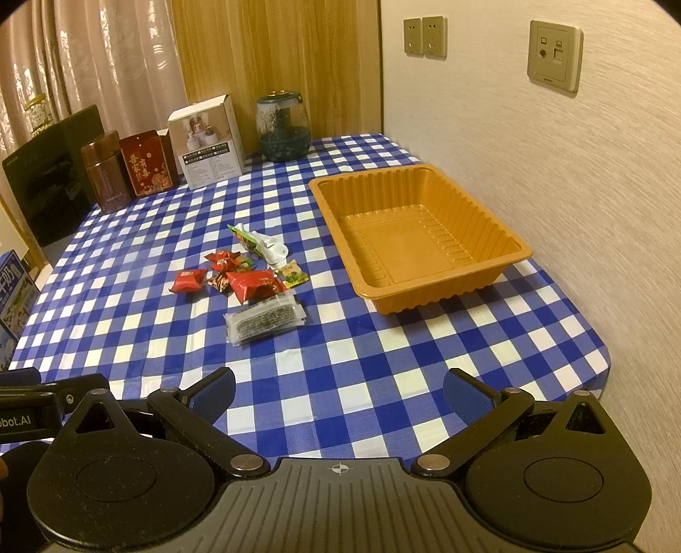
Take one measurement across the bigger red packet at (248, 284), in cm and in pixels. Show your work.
Real size ≈ 5.6 cm
Edges: (231, 289), (276, 277)
Size in the image = √((276 - 231)² + (289 - 277)²) = 47 px
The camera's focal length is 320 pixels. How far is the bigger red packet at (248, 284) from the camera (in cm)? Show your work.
Distance from the camera = focal length · real size / size in the image = 320 · 5.6 / 47 = 38.1 cm
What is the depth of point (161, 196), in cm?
64.8
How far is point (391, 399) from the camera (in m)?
0.275
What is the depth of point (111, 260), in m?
0.479
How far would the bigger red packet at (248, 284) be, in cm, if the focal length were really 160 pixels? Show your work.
Distance from the camera = focal length · real size / size in the image = 160 · 5.6 / 47 = 19.1 cm
